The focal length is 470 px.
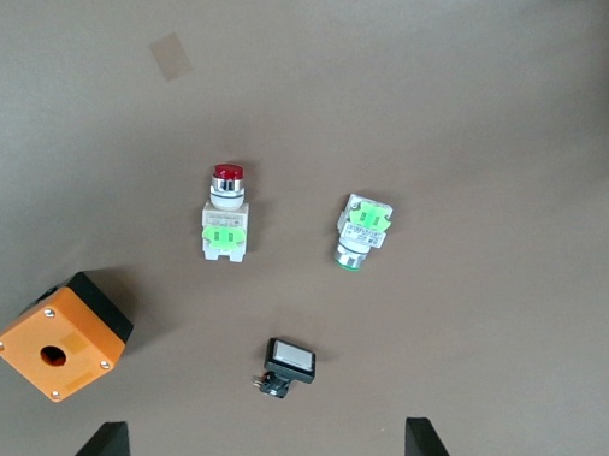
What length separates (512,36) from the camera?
375 mm

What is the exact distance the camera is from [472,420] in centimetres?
51.6

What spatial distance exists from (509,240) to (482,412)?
20.9cm

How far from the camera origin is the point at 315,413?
1.640ft

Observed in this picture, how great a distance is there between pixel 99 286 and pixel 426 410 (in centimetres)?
36.8

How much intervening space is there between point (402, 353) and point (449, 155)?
8.10 inches

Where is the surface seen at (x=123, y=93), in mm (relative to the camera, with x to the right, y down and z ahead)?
(-144, -107, 373)

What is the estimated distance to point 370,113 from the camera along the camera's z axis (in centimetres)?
38.9

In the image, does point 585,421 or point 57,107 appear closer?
point 57,107

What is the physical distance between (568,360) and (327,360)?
26.0cm

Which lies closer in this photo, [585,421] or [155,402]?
[155,402]

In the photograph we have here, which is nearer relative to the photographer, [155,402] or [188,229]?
[188,229]

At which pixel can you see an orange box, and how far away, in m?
(64, 339), 0.380 m

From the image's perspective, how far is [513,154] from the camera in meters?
0.408

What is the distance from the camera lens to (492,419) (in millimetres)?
517

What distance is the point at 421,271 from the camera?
0.444m

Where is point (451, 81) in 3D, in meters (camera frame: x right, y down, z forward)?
(0.119, -0.118, 0.384)

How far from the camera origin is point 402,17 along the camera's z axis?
365 mm
